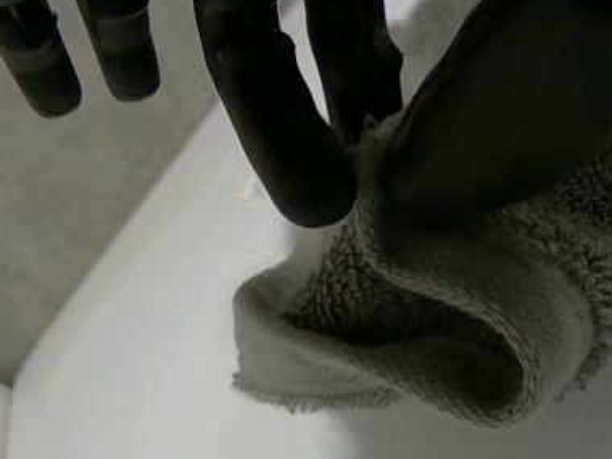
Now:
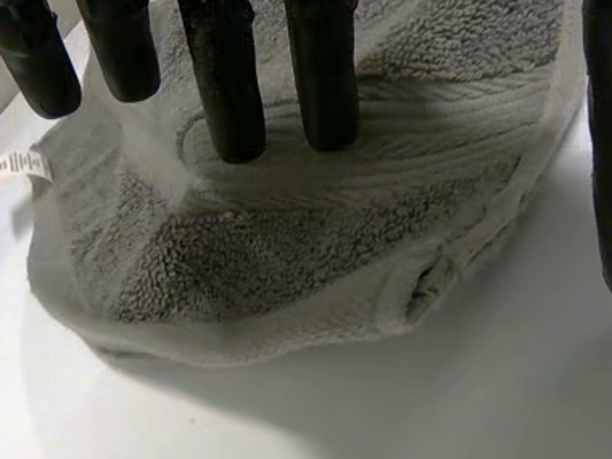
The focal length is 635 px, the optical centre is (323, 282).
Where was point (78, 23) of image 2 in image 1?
[281, 21]
